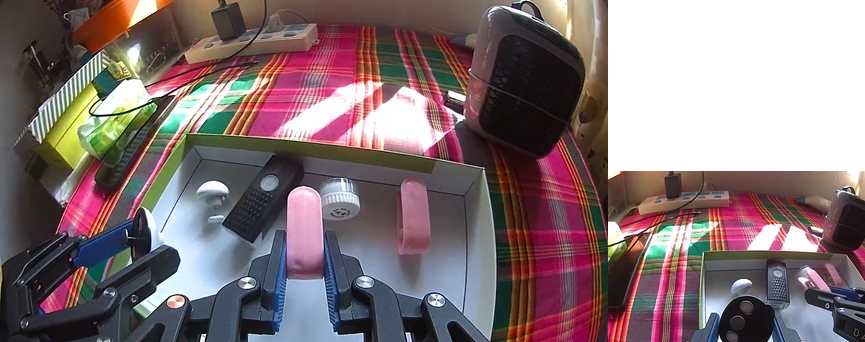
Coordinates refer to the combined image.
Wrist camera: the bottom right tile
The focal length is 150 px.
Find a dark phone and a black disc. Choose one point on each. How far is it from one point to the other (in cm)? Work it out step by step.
Dark phone: at (620, 271), depth ≈ 17.6 cm
Black disc: at (746, 325), depth ≈ 10.9 cm
Offset in the image plane ≈ 20.5 cm
Depth offset = 17.6 − 10.9 = 6.7 cm
Total distance = √(offset in the image plane² + depth offset²) = √(20.5² + 6.7²) = 21.6 cm
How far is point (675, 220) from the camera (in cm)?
28.9
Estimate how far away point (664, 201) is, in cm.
31.0
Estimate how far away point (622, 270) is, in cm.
17.7
